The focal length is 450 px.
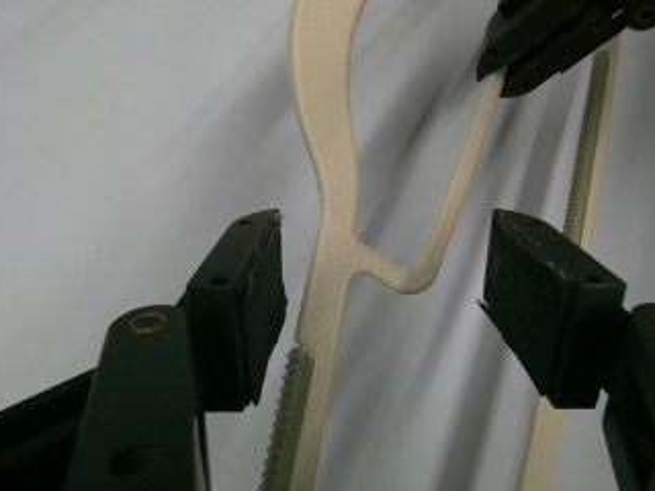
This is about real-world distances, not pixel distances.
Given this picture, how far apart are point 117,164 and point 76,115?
29mm

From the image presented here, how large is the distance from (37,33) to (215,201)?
4.33 inches

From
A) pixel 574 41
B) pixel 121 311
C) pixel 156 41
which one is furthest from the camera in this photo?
pixel 156 41

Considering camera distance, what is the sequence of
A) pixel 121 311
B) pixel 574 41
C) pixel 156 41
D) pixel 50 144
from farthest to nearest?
pixel 156 41, pixel 50 144, pixel 121 311, pixel 574 41

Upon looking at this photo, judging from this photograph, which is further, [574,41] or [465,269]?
[465,269]

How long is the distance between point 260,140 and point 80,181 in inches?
2.75

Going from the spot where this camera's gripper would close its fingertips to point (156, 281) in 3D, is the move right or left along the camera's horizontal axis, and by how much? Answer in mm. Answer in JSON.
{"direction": "left", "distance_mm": 78}

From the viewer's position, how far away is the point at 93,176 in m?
0.175

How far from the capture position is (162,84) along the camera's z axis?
19.4 centimetres

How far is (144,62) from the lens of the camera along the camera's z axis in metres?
0.197

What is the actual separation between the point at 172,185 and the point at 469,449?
0.147 m

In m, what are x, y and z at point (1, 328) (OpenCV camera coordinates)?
(-0.107, 0.027, 0.153)

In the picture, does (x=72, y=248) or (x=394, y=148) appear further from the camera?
(x=394, y=148)

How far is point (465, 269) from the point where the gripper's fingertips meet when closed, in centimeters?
7.6

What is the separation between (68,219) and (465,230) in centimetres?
15.3

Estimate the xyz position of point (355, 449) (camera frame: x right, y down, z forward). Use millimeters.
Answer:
(9, 68, 148)

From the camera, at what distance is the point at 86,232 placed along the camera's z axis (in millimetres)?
167

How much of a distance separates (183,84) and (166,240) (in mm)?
72

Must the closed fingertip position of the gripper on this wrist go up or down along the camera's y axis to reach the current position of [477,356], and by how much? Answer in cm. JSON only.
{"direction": "down", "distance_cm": 4.0}

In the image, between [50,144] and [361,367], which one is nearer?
[361,367]

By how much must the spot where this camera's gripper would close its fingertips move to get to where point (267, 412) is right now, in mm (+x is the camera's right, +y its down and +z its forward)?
(-37, 53, 38)

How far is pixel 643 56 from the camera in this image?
23.2cm

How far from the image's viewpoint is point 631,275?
0.597 feet

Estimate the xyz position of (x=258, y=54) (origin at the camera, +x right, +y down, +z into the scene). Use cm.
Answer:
(-3.1, -8.8, 20.5)

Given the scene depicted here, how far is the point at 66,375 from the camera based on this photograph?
0.149 metres

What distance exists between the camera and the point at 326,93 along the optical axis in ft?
0.336

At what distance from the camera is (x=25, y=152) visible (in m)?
0.176
